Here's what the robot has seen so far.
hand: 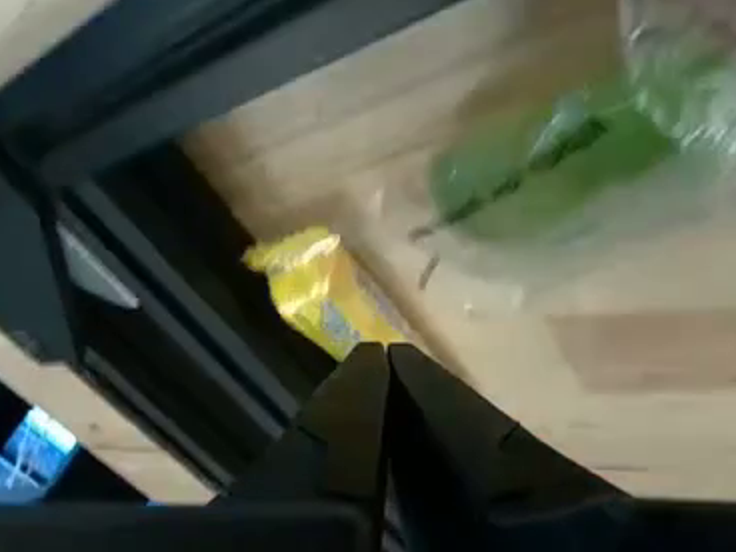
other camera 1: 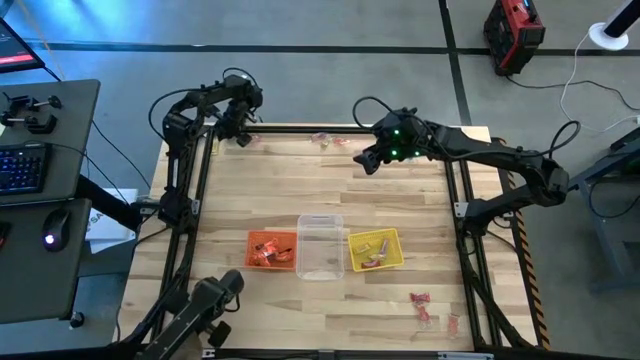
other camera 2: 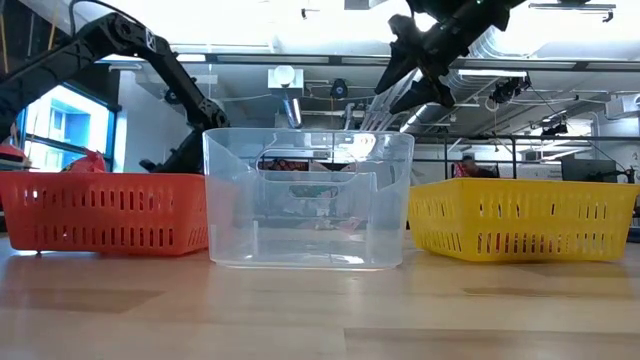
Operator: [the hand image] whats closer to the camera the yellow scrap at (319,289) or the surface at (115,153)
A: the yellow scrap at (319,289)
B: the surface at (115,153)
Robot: B
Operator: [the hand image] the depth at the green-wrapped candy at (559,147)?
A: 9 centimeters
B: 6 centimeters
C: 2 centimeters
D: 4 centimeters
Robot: A
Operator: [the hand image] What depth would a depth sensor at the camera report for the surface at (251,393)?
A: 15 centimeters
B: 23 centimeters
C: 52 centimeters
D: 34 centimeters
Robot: A
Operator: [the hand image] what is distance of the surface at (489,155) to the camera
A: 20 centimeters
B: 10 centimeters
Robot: B
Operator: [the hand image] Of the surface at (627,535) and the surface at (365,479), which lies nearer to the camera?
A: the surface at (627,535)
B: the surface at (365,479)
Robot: A
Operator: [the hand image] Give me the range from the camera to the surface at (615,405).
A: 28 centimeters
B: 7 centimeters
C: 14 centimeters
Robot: C
